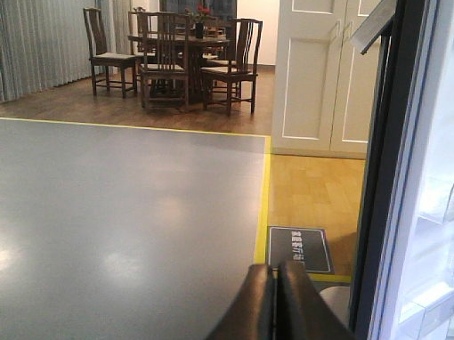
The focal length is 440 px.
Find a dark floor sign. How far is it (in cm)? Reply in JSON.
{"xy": [304, 244], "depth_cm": 214.3}
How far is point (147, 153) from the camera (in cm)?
337.2
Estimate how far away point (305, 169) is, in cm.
326.2
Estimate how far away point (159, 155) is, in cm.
336.3
